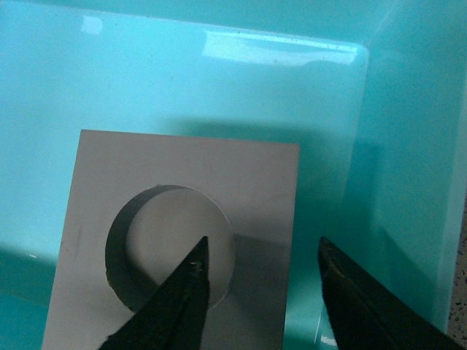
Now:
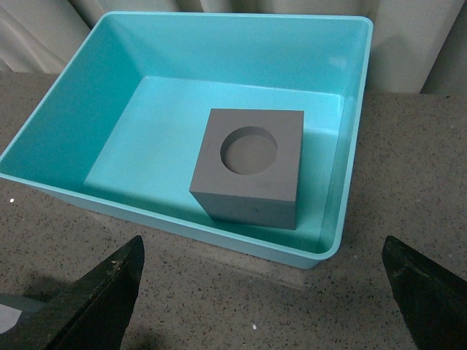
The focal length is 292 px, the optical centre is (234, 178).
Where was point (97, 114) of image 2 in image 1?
out of view
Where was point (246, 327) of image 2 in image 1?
out of view
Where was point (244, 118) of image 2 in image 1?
[159, 164]
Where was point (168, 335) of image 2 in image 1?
out of view
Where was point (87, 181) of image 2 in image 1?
out of view
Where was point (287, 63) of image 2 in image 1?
out of view
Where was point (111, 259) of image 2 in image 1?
on the gripper
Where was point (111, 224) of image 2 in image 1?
out of view
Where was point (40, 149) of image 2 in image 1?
out of view
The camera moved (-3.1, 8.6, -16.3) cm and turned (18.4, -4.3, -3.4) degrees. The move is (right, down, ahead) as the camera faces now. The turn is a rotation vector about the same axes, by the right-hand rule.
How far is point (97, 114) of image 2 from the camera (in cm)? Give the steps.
Match in image 1: out of view, so can't triangulate
Depth by eye ≈ 37.9 cm
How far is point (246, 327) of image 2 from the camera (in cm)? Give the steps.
Match in image 1: out of view, so can't triangulate
Depth by eye ≈ 26.7 cm
